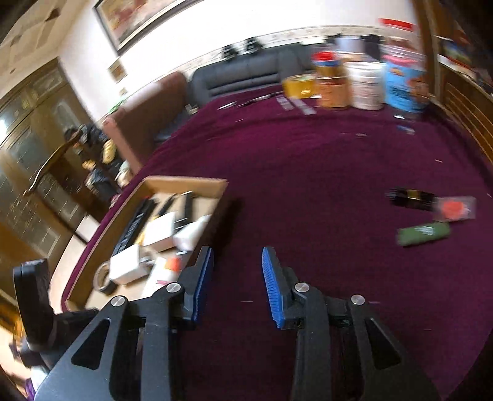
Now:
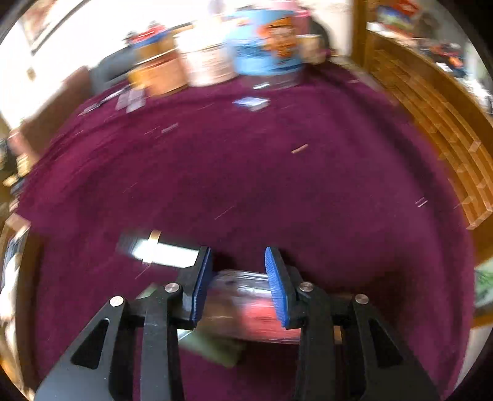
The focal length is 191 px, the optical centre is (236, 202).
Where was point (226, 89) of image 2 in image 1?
[382, 115]
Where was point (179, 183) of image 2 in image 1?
[390, 168]
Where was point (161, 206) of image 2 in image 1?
[386, 179]
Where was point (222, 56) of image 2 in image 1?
[380, 91]
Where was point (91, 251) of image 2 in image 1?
[335, 204]
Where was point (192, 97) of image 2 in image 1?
[362, 116]
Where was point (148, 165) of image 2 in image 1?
[361, 154]
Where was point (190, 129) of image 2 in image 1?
[378, 138]
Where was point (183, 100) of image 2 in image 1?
[356, 117]
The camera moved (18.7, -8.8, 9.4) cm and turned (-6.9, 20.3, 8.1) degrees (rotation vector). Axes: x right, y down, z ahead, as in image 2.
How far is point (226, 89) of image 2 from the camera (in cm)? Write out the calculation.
In image 1: (382, 115)
Lens distortion: too large to triangulate
Depth ≈ 25.6 cm
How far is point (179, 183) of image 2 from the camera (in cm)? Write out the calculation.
In image 1: (390, 168)
Lens distortion: too large to triangulate
Depth ≈ 17.3 cm
